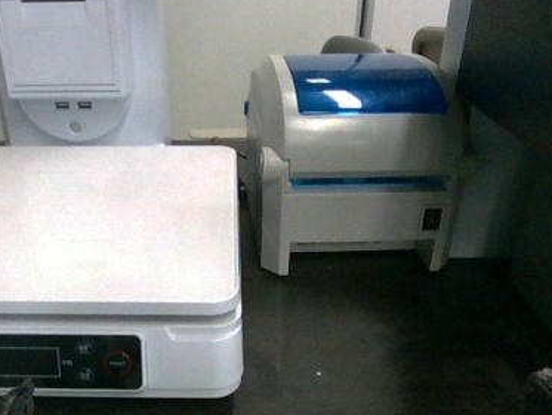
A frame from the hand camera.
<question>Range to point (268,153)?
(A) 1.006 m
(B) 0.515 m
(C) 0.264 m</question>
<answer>(B) 0.515 m</answer>
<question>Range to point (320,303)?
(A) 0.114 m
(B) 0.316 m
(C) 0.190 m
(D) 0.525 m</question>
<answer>(D) 0.525 m</answer>
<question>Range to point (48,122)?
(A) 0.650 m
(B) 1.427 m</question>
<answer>(A) 0.650 m</answer>
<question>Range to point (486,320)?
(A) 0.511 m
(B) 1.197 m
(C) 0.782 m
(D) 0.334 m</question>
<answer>(A) 0.511 m</answer>
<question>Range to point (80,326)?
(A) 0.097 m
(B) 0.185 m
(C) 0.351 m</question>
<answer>(C) 0.351 m</answer>
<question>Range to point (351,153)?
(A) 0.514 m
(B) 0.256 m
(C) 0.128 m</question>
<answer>(A) 0.514 m</answer>
